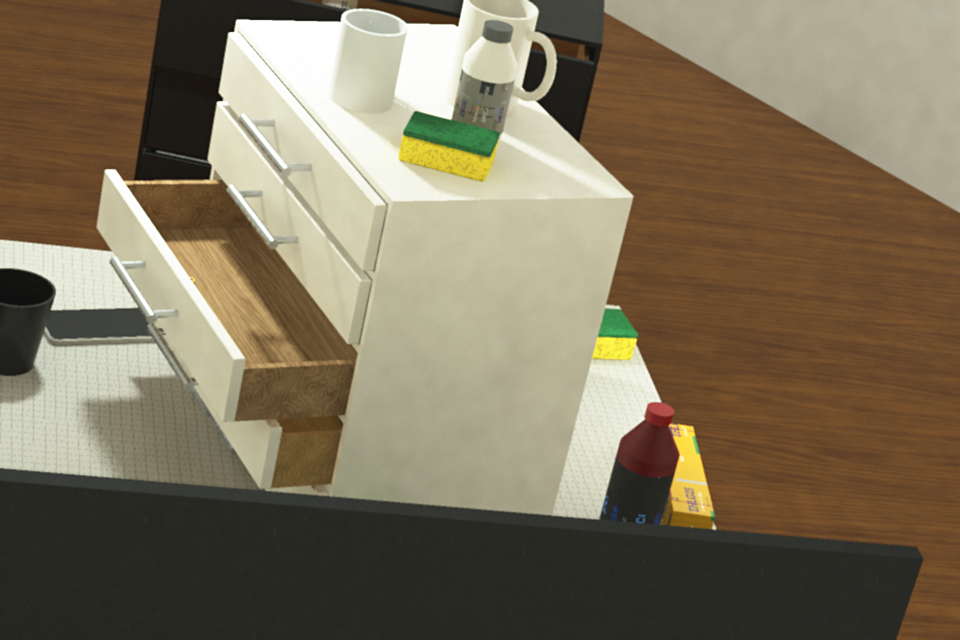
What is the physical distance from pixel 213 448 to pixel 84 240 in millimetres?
1981

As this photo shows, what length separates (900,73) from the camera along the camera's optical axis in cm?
565.4

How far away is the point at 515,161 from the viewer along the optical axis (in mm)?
2489

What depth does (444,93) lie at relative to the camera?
2.611 m

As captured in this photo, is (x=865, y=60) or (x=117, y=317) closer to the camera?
(x=117, y=317)

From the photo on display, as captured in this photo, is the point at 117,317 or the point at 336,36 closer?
the point at 336,36

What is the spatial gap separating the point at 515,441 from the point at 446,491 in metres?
0.089

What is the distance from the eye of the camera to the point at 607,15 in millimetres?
6296

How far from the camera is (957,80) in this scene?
18.174 feet

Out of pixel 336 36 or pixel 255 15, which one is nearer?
pixel 336 36

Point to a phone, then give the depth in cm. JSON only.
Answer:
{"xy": [97, 326], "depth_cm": 286.2}

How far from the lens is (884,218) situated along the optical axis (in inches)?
215.66

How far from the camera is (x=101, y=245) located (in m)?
4.594

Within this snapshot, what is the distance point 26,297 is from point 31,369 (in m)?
0.082

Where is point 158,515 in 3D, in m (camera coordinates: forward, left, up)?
(2.085, 0.273, -0.166)

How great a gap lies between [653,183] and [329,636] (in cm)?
330.6

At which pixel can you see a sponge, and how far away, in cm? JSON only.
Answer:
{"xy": [448, 146], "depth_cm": 241.4}

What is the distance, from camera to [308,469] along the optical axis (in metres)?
2.480

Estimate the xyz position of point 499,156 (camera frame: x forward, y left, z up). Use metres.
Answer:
(2.492, -0.020, 0.166)
